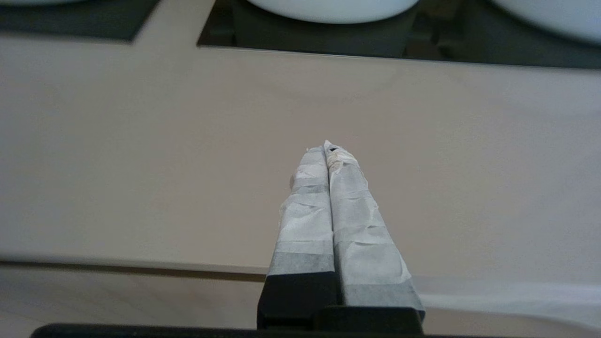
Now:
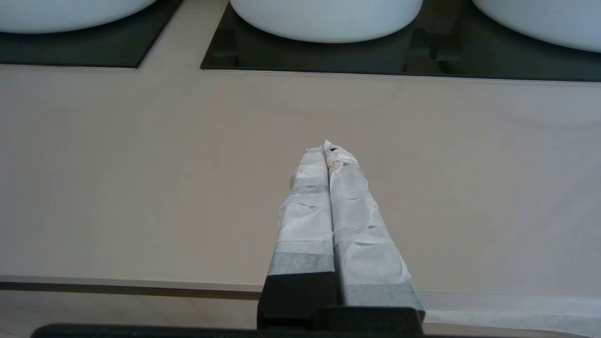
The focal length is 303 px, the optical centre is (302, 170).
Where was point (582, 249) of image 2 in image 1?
[572, 238]
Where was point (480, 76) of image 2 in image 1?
[481, 63]
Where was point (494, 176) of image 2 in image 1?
[490, 164]
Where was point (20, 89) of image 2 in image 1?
[6, 61]
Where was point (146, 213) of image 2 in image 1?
[140, 193]
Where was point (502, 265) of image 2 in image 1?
[494, 251]
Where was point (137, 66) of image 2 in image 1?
[130, 41]
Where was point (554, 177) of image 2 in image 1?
[549, 167]
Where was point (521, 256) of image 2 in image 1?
[513, 243]
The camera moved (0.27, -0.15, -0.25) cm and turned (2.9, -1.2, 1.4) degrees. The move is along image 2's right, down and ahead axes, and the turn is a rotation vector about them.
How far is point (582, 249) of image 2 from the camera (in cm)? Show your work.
Same point in image 1: (572, 238)
Lens distortion: small
With the camera's turn undone = (572, 238) rotated by (-2.9, 1.2, -1.4) degrees = (589, 249)
Parallax in x = 589 − 582 = 7 px, too small to triangulate
Estimated depth ≈ 24.0 cm
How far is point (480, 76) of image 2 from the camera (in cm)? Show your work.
Same point in image 1: (481, 63)
Lens distortion: small
With the camera's turn undone = (481, 63) rotated by (-2.9, 1.2, -1.4) degrees = (484, 74)
Parallax in x = 484 − 480 = 4 px, too small to triangulate
Estimated depth ≈ 37.1 cm
